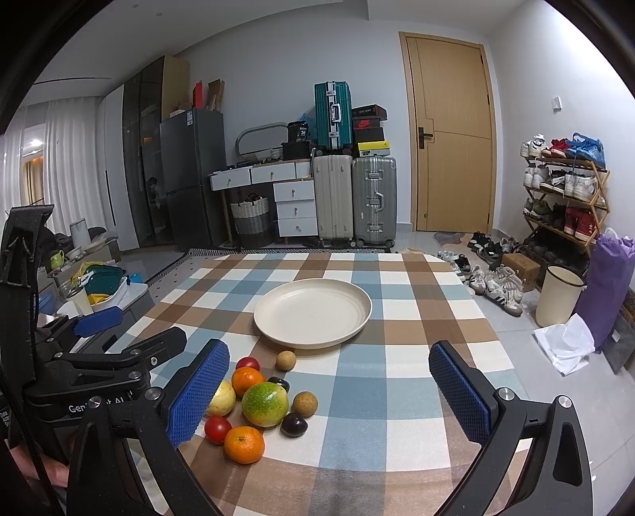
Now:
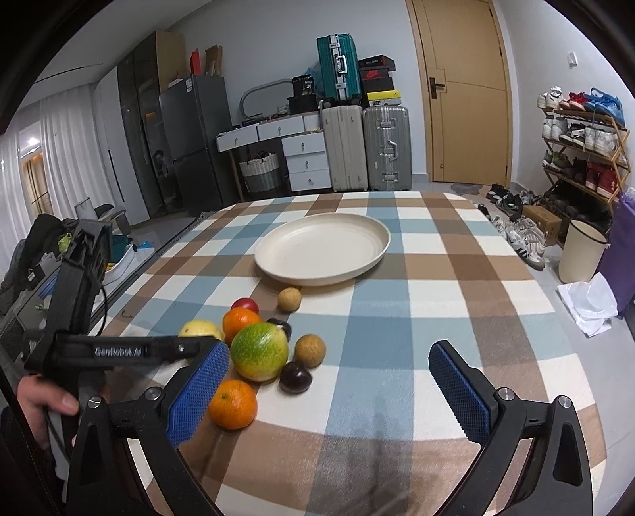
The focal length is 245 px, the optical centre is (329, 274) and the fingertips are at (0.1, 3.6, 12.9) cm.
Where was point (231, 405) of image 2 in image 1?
[246, 445]
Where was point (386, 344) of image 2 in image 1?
[365, 399]
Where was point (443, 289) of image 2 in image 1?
[415, 353]
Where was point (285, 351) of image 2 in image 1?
[286, 405]
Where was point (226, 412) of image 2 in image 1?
[242, 451]
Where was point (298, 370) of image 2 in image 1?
[297, 419]
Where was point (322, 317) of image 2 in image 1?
[313, 376]
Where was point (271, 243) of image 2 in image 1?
[267, 305]
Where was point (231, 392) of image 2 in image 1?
[246, 436]
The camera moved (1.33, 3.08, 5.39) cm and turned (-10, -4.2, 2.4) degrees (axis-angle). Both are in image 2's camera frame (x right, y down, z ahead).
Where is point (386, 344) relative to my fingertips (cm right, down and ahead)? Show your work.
In image 1: (365, 399)
Lens distortion: too large to triangulate
Depth ≈ 20.5 cm
Right of the camera ≈ 5.0 cm
Down from the camera ≈ 6.2 cm
Offset = (right, down, depth) − fingertips = (5.0, 6.2, 20.5) − (0.1, 3.6, 12.9) = (4.9, 2.6, 7.6) cm
Between the fingers? no
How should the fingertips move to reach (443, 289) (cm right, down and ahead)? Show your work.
In image 1: (415, 353)
Lens distortion: too large to triangulate
Depth ≈ 25.2 cm
Right of the camera ≈ 12.8 cm
Down from the camera ≈ 1.7 cm
Offset = (right, down, depth) − fingertips = (12.8, 1.7, 25.2) − (0.1, 3.6, 12.9) = (12.7, -1.9, 12.3) cm
Between the fingers? no
